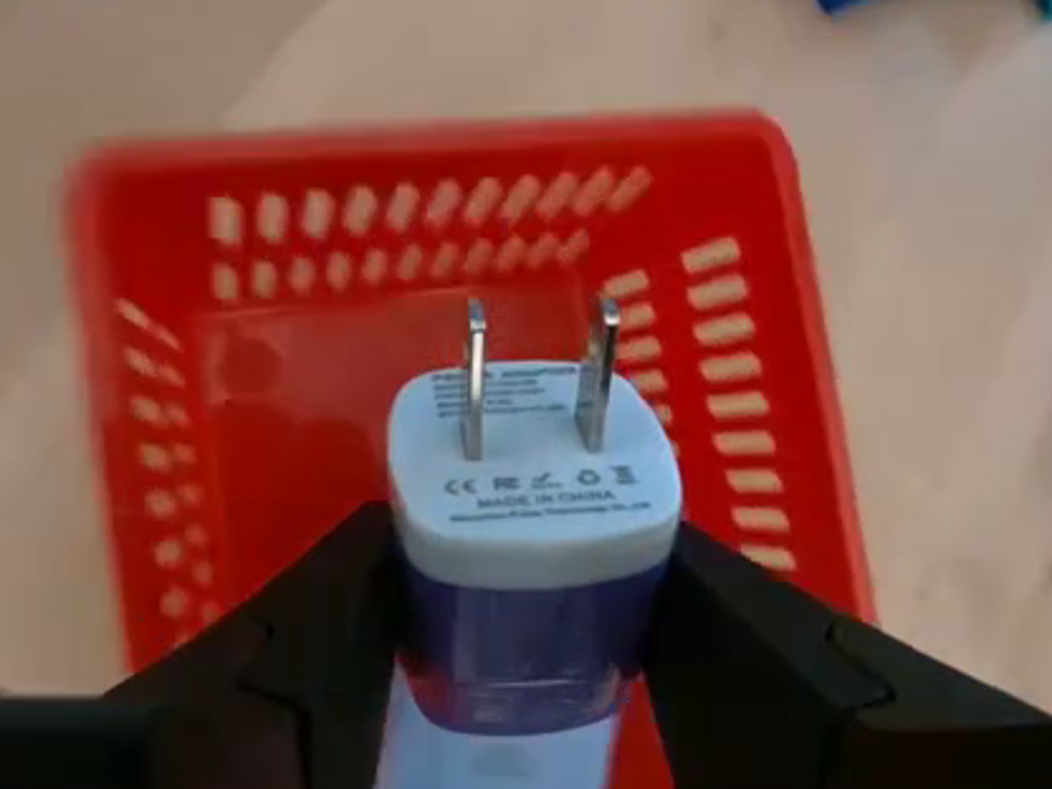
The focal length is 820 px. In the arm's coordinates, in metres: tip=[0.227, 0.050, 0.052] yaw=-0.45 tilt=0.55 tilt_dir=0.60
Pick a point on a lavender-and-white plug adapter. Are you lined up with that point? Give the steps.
Lavender-and-white plug adapter: at (524, 507)
Where the gripper would land: (510, 540)
Error right in the image ≈ -0.010 m
Error up in the image ≈ 0.005 m
Image right, in the arm's axes = (cos(yaw), sin(yaw)) = (cos(-0.45), sin(-0.45)) = (0.900, -0.435)
Image up, in the arm's axes = (-sin(yaw), cos(yaw)) = (0.435, 0.900)
Move = error right × image right + error up × image up = -0.010 × (0.900, -0.435) + 0.005 × (0.435, 0.900) = (-0.007, 0.009) m
Target = tip + move = (0.227, 0.050) + (-0.007, 0.009) = (0.220, 0.059) m
Length of the move = √((-0.007)² + 0.009²) = 0.011 m
Lined up (within 0.02 m)? 0.011 < 0.02, so yes
